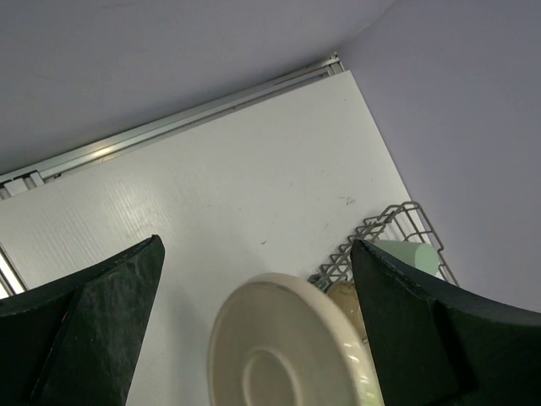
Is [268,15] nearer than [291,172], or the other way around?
[268,15]

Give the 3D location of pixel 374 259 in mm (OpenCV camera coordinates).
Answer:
(38, 19, 119)

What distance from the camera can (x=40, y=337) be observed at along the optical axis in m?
0.071

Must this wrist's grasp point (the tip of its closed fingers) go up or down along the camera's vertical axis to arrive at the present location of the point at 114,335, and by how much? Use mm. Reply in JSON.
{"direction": "down", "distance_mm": 24}

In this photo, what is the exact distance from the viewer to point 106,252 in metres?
0.440

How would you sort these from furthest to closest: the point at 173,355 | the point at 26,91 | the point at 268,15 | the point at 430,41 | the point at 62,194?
1. the point at 430,41
2. the point at 173,355
3. the point at 62,194
4. the point at 268,15
5. the point at 26,91

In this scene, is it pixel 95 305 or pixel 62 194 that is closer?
pixel 95 305

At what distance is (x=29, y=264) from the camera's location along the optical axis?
1.302 ft

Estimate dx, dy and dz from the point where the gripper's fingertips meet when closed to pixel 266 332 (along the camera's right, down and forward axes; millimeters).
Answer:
(4, 96, 145)

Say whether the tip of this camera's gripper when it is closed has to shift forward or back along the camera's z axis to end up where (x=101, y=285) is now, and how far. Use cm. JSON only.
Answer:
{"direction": "back", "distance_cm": 5.3}

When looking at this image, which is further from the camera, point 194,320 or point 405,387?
point 194,320

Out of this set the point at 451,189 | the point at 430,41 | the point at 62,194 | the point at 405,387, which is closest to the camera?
the point at 405,387

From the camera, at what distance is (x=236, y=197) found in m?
0.547

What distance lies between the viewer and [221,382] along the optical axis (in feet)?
1.081

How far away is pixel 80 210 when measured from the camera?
43.3cm

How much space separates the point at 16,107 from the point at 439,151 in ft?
2.270

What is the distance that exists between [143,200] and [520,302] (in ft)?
2.528

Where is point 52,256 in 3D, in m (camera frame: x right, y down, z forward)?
(-0.271, 0.064, 0.409)

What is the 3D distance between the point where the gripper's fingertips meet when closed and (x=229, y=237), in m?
0.387

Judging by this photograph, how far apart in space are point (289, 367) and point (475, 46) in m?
0.587

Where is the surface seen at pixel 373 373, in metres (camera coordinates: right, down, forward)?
(0.077, 0.124, 0.242)

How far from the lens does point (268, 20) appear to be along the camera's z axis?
1.318 feet

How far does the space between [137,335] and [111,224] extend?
366mm

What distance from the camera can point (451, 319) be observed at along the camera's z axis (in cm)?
6.8

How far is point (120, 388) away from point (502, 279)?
807 mm

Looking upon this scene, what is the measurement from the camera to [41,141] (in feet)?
1.288

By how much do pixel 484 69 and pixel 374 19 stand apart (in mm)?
227
